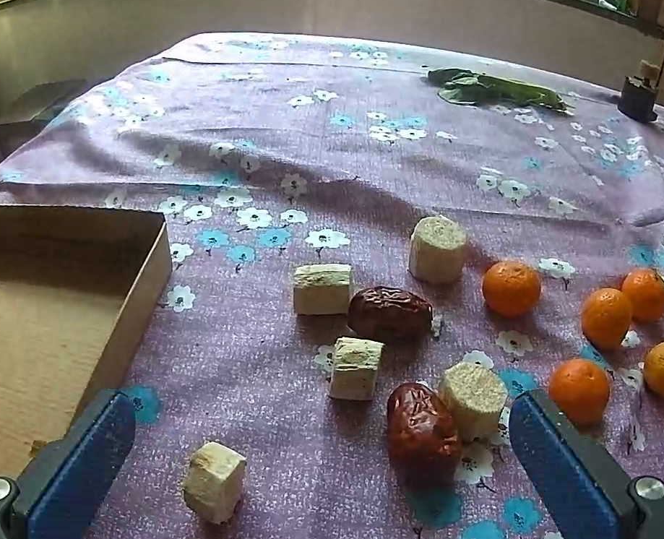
From this vantage point, how far off is the spot at pixel <286, 94>?
=> 0.480 metres.
For this image, determine the depth of the spot at pixel <563, 84>.
=> 0.596 metres.
Estimate the distance between the camera and the spot at pixel <557, 460>.
=> 0.082 metres.
The spot at pixel <19, 252> is how far from the camera?
=> 0.267 metres.
Say which is nearer to the lens: the spot at pixel <584, 200> or the spot at pixel <160, 100>.
=> The spot at pixel <584, 200>.
Tell me the distance from the viewpoint to the spot at pixel <58, 462>.
=> 0.073 metres.
